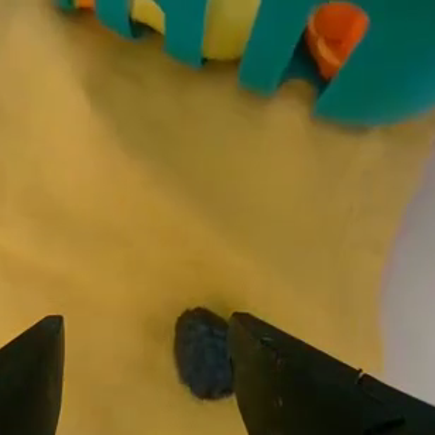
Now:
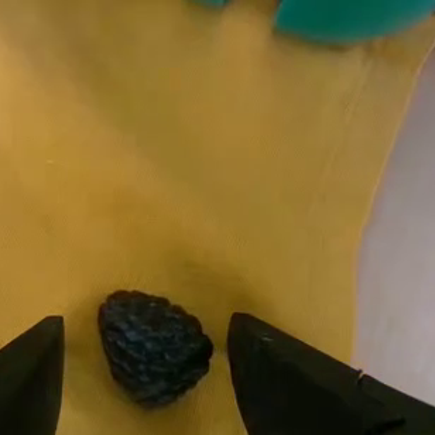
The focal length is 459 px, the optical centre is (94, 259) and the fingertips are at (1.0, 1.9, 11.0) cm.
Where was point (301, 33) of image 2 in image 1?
[332, 118]
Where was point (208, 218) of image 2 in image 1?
[255, 258]
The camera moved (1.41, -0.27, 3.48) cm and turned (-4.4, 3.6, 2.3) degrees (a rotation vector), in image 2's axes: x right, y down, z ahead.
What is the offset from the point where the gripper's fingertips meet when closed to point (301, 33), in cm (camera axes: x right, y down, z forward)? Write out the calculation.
Same point in image 1: (332, 118)
Lens distortion: small
Corrected for the turn = (332, 118) rotated by (4.4, -3.6, -2.3) degrees = (296, 74)
Parallax in y = 74 − 33 = 41 px
Pixels from centre = 74 − 259 = -185 px
Depth = (focal length × move down − pixels from centre × move ahead) / parallax = (459 × (-0.27) − (-185) × 3.48) / 41 = (-123.93 − (-643.8)) / 41 = 519.87 / 41 = 12.7 cm
Right of the camera = (x − centre x) × depth / focal length = (301 − 94) × 12.7 / 459 = 5.7 cm
Down from the camera = (y − centre y) × depth / focal length = (33 − 259) × 12.7 / 459 = -6.3 cm
From the fingertips = (right, down, depth) − fingertips = (5.7, -6.3, 12.7) − (1.0, 1.9, 11.0) = (4.7, -8.2, 1.7) cm
Is that point where the fingertips would close? no
